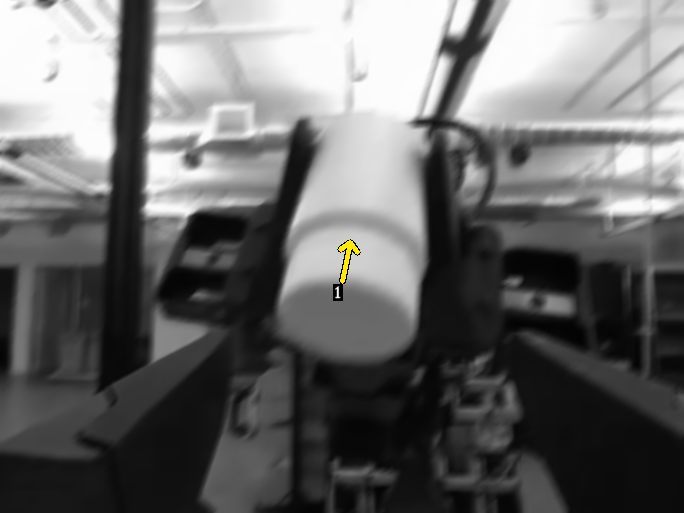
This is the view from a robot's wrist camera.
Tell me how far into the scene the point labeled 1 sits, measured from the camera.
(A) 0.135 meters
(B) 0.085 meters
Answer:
A
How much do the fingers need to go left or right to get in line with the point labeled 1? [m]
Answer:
0.003 meters left.
